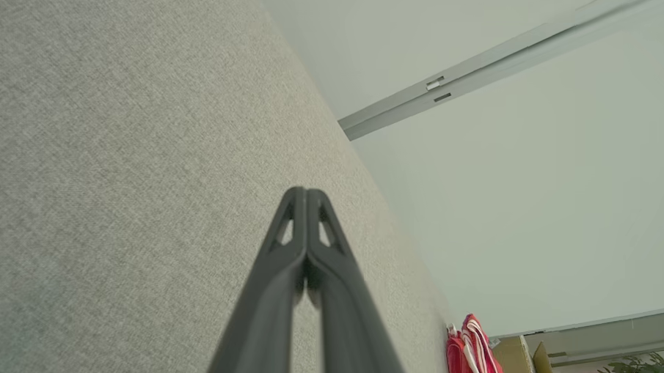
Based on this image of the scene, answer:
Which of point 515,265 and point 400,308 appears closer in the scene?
point 400,308

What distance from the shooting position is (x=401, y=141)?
833mm

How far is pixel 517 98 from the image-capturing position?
753 millimetres

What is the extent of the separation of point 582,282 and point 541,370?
0.501 meters

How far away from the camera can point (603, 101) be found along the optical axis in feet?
2.432

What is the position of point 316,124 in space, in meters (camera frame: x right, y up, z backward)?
(-0.016, 0.065, -0.378)

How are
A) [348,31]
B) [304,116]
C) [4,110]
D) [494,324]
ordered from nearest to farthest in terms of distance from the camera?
[4,110] < [304,116] < [348,31] < [494,324]

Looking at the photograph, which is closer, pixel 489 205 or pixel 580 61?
pixel 580 61

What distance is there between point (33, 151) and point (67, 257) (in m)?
0.044

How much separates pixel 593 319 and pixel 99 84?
1.400 metres

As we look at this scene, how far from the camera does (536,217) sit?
36.70 inches

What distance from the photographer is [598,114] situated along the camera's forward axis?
2.489 feet

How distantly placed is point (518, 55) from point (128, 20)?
70.4 centimetres

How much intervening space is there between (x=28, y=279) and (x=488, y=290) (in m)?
1.186

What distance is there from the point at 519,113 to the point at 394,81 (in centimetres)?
26.6

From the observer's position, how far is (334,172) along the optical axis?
370 millimetres

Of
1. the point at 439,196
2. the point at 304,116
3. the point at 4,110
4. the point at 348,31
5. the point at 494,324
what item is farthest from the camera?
the point at 494,324

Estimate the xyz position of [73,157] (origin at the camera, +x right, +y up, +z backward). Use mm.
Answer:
(-108, 12, -140)

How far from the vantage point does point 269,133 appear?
0.281 metres

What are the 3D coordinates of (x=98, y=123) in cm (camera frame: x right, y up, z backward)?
(-10.6, 2.9, -15.3)

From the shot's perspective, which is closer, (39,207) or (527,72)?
(39,207)

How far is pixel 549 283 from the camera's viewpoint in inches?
42.07

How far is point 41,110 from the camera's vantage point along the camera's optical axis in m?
0.133
